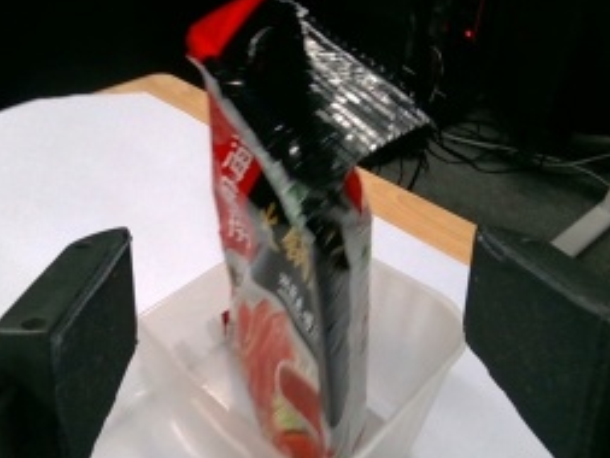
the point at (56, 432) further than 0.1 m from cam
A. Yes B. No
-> B
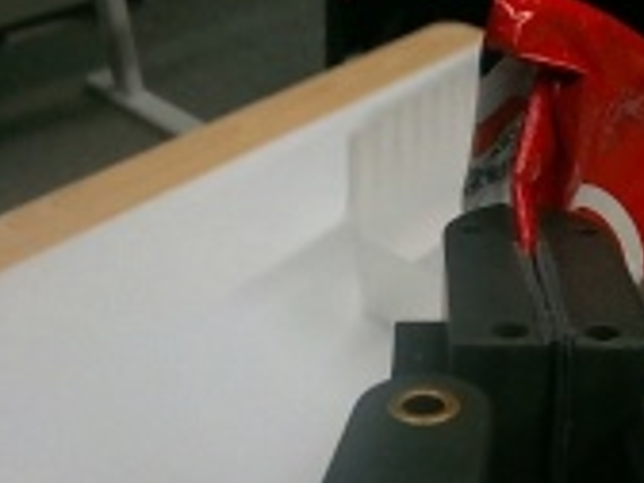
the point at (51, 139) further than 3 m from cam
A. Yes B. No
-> B
